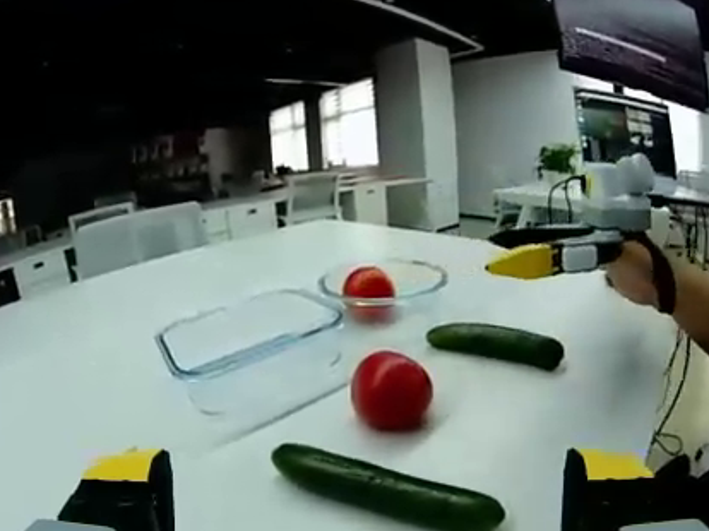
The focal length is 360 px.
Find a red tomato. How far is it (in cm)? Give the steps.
Location: (391, 386)
Opposite edges: (351, 391), (432, 391)
Apparent size = 432 - 351 = 81 px
Physical size ≈ 6.6 cm
Distance = focal length × physical size / apparent size = 360 × 6.6 / 81 = 29.3 cm
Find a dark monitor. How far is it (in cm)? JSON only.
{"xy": [631, 35], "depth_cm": 56.1}
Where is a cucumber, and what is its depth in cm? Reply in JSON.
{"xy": [357, 483], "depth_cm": 20.2}
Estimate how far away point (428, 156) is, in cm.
397.0
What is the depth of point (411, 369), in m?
0.283
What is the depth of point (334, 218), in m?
3.018
